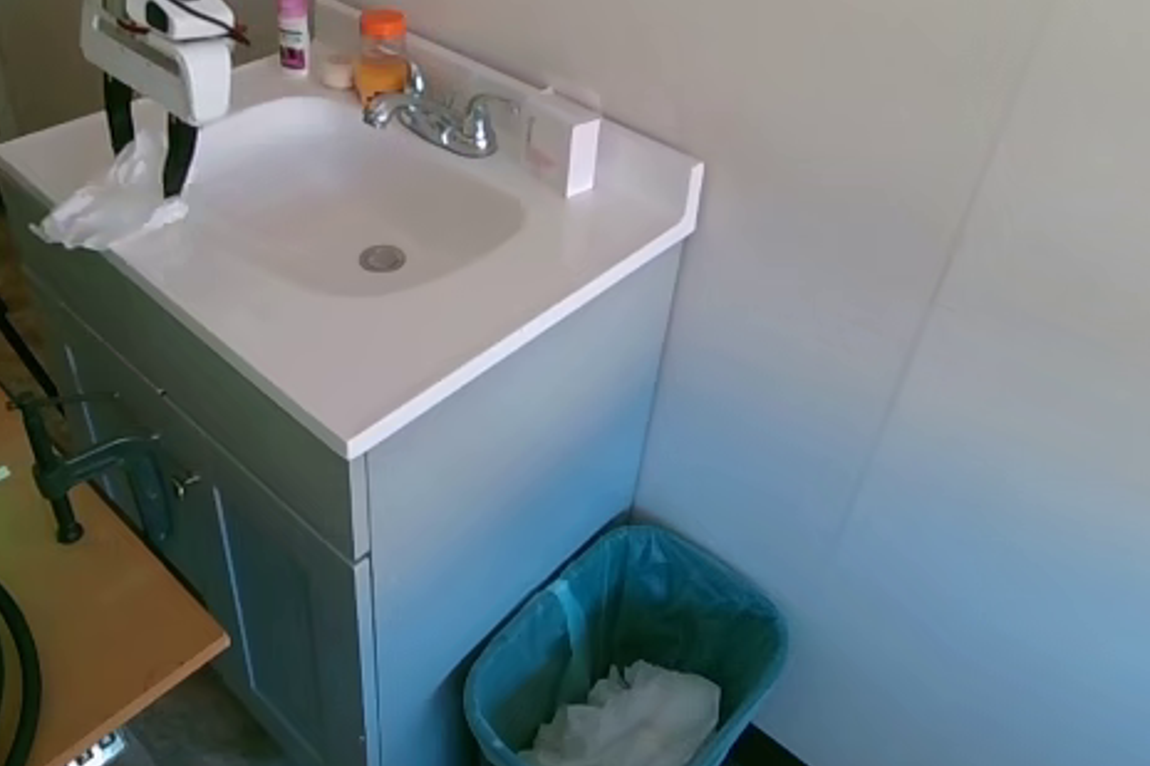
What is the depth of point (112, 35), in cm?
94.0
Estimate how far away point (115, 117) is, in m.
0.99
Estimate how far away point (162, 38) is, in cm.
87.0
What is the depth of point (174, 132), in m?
0.93
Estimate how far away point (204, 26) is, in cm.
86.3
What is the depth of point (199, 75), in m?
0.87
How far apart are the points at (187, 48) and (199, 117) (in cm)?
6.4
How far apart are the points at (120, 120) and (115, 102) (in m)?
0.02
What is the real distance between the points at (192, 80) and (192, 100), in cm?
1.9
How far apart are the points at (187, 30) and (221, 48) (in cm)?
4.0
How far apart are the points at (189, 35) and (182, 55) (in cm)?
1.9
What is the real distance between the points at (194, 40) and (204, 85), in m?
0.04
